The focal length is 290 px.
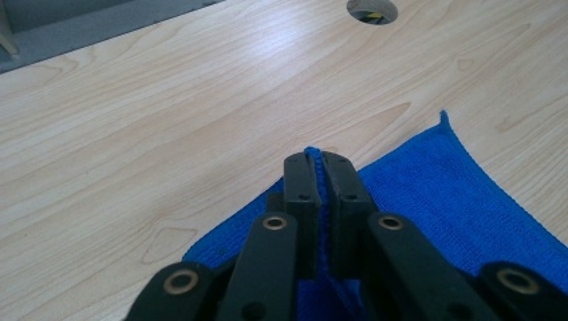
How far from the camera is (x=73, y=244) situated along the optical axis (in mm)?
153

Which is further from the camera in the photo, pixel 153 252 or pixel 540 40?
pixel 540 40

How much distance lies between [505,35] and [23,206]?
39.0 centimetres

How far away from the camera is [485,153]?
0.636 feet

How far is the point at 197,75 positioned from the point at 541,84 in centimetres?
27.2

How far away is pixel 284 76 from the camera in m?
0.224

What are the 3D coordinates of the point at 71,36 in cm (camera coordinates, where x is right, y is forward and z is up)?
(-82.2, 111.2, 47.9)

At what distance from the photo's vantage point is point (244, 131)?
195 mm

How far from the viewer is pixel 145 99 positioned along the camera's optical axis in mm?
207

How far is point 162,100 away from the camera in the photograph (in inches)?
8.12

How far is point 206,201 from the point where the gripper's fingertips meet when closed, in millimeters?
79

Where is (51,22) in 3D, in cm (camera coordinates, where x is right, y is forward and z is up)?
(-93.3, 115.6, 55.6)

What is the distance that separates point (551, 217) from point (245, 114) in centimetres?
19.9

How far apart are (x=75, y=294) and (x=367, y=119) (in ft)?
0.646

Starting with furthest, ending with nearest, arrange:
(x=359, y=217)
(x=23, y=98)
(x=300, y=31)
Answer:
(x=300, y=31) → (x=23, y=98) → (x=359, y=217)

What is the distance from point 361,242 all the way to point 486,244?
11.2 centimetres

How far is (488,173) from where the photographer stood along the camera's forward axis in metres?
0.186

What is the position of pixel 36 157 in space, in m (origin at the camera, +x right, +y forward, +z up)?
(-0.154, 0.179, 0.002)

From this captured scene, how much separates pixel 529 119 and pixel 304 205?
0.729ft

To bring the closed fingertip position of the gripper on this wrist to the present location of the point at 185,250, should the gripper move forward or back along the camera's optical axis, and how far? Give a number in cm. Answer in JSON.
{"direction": "forward", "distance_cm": 3.9}

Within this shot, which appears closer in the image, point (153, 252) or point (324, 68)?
point (153, 252)

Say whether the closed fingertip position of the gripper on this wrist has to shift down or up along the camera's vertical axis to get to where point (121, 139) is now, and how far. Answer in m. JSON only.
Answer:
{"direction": "up", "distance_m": 0.021}

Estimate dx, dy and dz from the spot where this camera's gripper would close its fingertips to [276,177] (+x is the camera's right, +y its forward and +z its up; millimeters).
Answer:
(-14, 65, -3)

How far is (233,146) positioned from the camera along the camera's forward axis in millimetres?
188

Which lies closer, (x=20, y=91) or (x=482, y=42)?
(x=20, y=91)

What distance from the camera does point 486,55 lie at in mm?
248

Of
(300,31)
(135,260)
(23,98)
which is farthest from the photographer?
(300,31)
